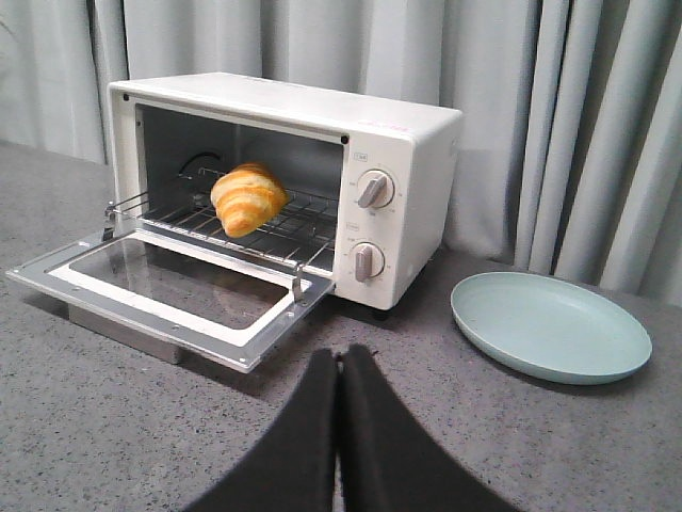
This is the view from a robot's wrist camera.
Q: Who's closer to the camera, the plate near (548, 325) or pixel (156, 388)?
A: It's pixel (156, 388).
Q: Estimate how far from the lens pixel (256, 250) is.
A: The camera is 605 mm from pixel (256, 250).
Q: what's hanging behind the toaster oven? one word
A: Curtain
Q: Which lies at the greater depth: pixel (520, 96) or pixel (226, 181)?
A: Pixel (520, 96) is farther.
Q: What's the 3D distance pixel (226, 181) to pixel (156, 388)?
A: 234 mm
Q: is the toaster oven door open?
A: Yes, the door is folded down open.
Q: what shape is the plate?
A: The plate is round.
